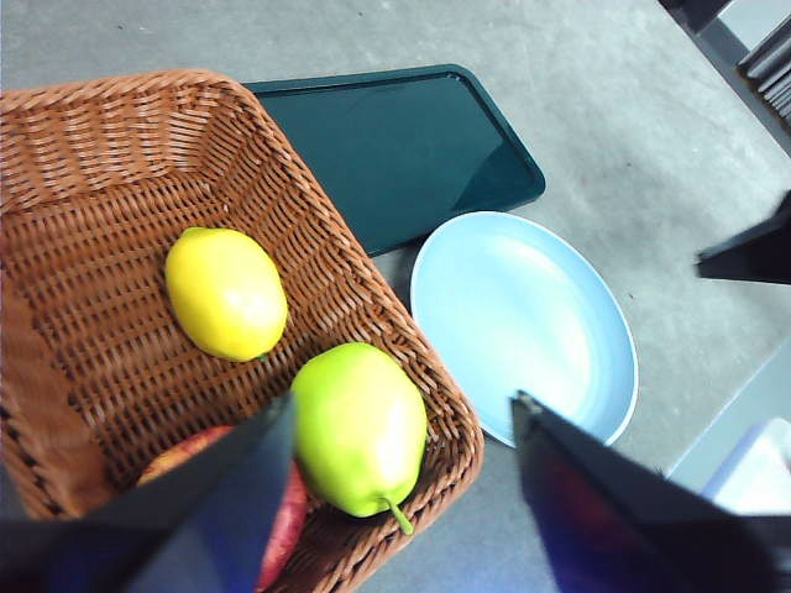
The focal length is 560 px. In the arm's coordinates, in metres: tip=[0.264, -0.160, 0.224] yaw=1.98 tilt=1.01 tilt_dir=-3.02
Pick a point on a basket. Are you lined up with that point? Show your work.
Basket: at (88, 136)
Where the gripper would land, going straight down: (237, 568)
Offset right in the picture ≈ -0.127 m
Offset up in the picture ≈ 0.211 m
Picture right, in the arm's axes = (cos(yaw), sin(yaw)) = (cos(1.98), sin(1.98)) = (-0.398, 0.917)
Picture up, in the arm's axes = (-sin(yaw), cos(yaw)) = (-0.917, -0.398)
Move = offset right × picture right + offset up × picture up = -0.127 × (-0.398, 0.917) + 0.211 × (-0.917, -0.398) = (-0.143, -0.200) m
Target = tip + move = (0.264, -0.160) + (-0.143, -0.200) = (0.121, -0.360) m
Length of the move = √((-0.143)² + (-0.200)²) = 0.246 m
Lined up (within 0.02 m)? 0.246 ≥ 0.02, so no
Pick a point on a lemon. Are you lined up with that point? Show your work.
Lemon: at (225, 294)
Where the gripper would land, going straight down: (237, 568)
Offset right in the picture ≈ -0.037 m
Offset up in the picture ≈ 0.116 m
Picture right, in the arm's axes = (cos(yaw), sin(yaw)) = (cos(1.98), sin(1.98)) = (-0.398, 0.917)
Picture up, in the arm's axes = (-sin(yaw), cos(yaw)) = (-0.917, -0.398)
Move = offset right × picture right + offset up × picture up = -0.037 × (-0.398, 0.917) + 0.116 × (-0.917, -0.398) = (-0.092, -0.080) m
Target = tip + move = (0.264, -0.160) + (-0.092, -0.080) = (0.172, -0.240) m
Length of the move = √((-0.092)² + (-0.080)²) = 0.122 m
Lined up (within 0.02 m)? 0.122 ≥ 0.02, so no
